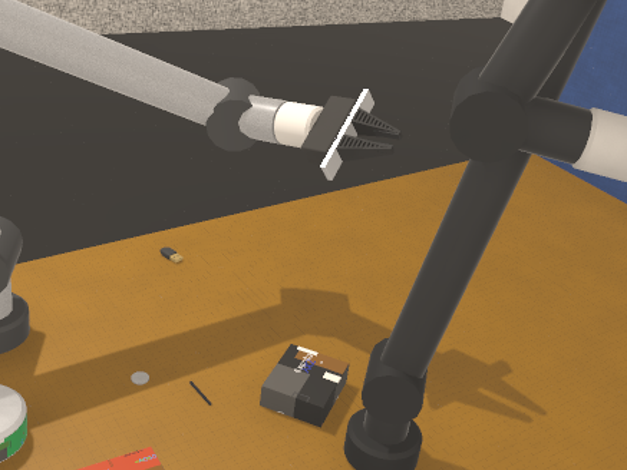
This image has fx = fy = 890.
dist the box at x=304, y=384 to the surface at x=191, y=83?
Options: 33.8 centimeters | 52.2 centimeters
33.8 centimeters
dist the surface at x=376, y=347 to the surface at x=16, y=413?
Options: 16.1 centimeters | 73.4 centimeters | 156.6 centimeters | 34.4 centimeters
34.4 centimeters
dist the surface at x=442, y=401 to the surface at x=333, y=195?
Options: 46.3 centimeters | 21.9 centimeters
46.3 centimeters
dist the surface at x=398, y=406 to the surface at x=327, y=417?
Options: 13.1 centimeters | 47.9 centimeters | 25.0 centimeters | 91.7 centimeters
13.1 centimeters
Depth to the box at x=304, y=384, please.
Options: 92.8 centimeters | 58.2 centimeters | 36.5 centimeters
92.8 centimeters
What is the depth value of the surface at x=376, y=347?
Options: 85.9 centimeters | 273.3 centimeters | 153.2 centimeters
85.9 centimeters
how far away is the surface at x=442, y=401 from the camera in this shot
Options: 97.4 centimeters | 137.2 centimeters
97.4 centimeters
